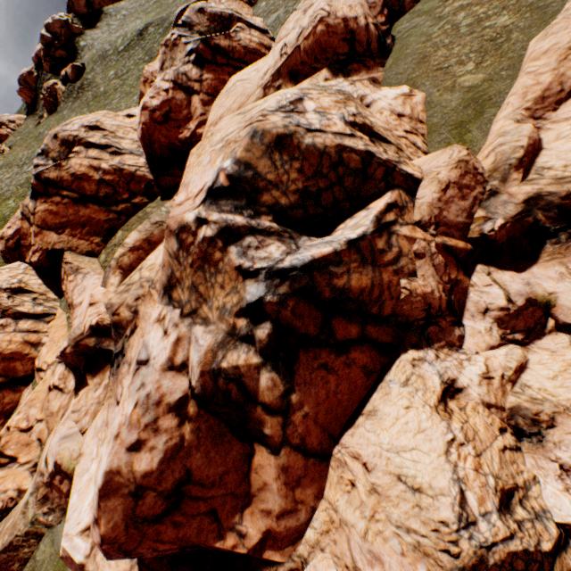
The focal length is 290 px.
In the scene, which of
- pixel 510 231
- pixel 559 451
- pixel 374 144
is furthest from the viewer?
pixel 374 144

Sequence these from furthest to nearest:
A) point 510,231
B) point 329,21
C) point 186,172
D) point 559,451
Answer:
point 186,172, point 329,21, point 510,231, point 559,451

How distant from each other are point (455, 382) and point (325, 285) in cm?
433

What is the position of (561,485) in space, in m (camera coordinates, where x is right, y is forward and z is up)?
(6.24, 6.45, -4.52)

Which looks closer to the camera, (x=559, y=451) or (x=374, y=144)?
(x=559, y=451)

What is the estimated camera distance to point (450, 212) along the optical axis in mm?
8781

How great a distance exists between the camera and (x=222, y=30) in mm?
24625

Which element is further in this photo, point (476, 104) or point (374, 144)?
point (476, 104)

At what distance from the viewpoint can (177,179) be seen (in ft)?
77.9

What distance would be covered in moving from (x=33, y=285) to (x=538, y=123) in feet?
112

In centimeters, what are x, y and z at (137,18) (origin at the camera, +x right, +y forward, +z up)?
(-2759, 5334, 4993)

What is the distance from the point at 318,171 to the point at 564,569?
1070 cm

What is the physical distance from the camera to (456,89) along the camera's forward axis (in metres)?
13.4

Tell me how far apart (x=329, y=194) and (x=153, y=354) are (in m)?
7.18

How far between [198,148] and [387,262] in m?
18.2

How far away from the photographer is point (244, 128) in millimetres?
9102

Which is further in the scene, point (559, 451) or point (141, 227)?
point (141, 227)

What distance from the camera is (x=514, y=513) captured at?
5.78 m

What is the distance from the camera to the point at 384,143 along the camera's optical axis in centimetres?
1038

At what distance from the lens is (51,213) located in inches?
971

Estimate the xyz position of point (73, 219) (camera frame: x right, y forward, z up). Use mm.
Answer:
(-18323, 24688, 5670)

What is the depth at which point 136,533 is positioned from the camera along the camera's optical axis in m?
7.57

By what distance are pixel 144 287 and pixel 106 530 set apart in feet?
32.6
